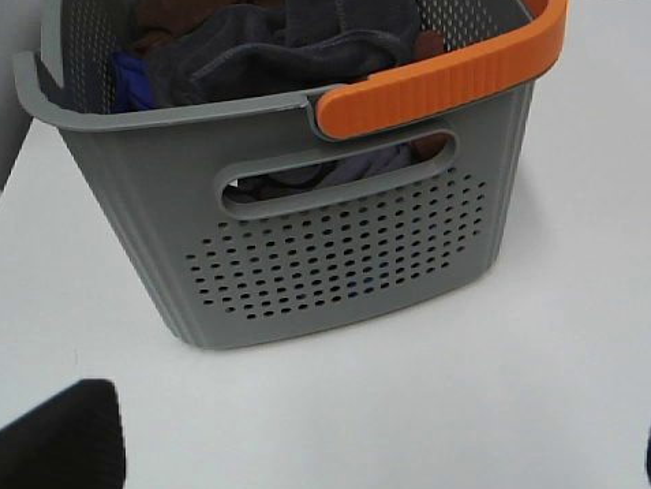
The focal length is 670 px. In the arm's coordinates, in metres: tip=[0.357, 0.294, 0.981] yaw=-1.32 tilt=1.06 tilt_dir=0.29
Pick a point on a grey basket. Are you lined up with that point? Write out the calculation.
Grey basket: pixel (235, 276)
Going straight down, the gripper lands: below the picture
Gap right in the picture ≈ -0.090 m
Gap up in the picture ≈ 0.171 m
Picture right, in the arm's axes = (cos(yaw), sin(yaw)) = (cos(-1.32), sin(-1.32)) = (0.248, -0.969)
Picture up, in the arm's axes = (-sin(yaw), cos(yaw)) = (0.969, 0.248)
Move = gap right × picture right + gap up × picture up = -0.090 × (0.248, -0.969) + 0.171 × (0.969, 0.248) = (0.143, 0.130) m
Target = tip + move = (0.357, 0.294) + (0.143, 0.130) = (0.500, 0.424) m
Length of the move = √(0.143² + 0.130²) = 0.193 m
Lined up (within 0.02 m)? 0.193 ≥ 0.02, so no
